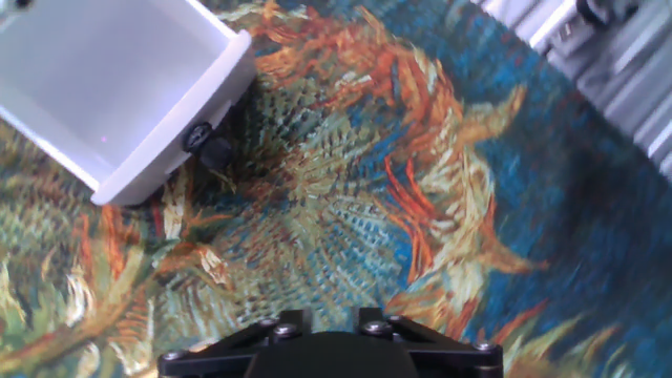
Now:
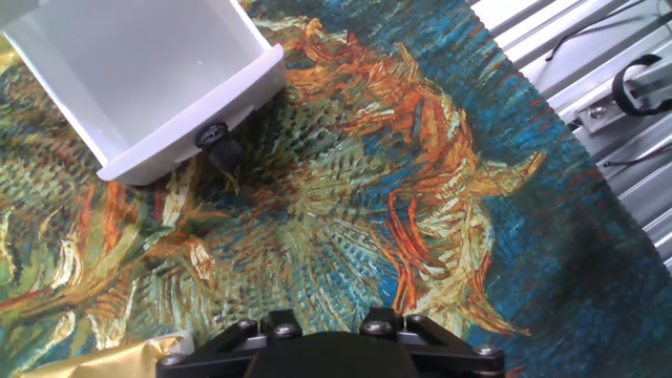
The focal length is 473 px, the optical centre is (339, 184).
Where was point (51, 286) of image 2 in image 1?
[67, 323]
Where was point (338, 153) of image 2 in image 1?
[326, 131]
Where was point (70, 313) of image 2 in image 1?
[92, 345]
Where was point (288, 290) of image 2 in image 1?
[306, 276]
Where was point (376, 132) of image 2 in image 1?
[358, 102]
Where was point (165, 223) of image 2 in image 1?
[168, 236]
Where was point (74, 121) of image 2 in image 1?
[54, 152]
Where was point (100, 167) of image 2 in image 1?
[91, 193]
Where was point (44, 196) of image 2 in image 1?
[39, 237]
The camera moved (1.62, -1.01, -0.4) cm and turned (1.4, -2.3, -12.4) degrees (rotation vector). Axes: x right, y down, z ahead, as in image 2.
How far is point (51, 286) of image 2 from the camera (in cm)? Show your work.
Same point in image 1: (67, 323)
Lens distortion: small
With the camera's turn undone = (67, 323) rotated by (-1.4, 2.3, 12.4) degrees = (66, 273)
Disparity in x = 66 - 51 = 15 px
Pixels from centre = 66 - 339 = -273 px
Depth = (focal length · move right - pixels from centre · move ahead) / disparity = (473 · 1.62 - (-273) · (-0.4)) / 15 = (766.26 - 109.2) / 15 = 657.06 / 15 = 43.8 cm
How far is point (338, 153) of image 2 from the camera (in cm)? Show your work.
Same point in image 1: (326, 131)
Lens distortion: small
With the camera's turn undone = (326, 131) rotated by (-1.4, 2.3, 12.4) degrees = (355, 143)
Disparity in x = 355 - 338 = 17 px
Pixels from centre = 355 - 339 = 16 px
Depth = (focal length · move right - pixels from centre · move ahead) / disparity = (473 · 1.62 - 16 · (-0.4)) / 17 = (766.26 - (-6.4)) / 17 = 772.66 / 17 = 45.5 cm
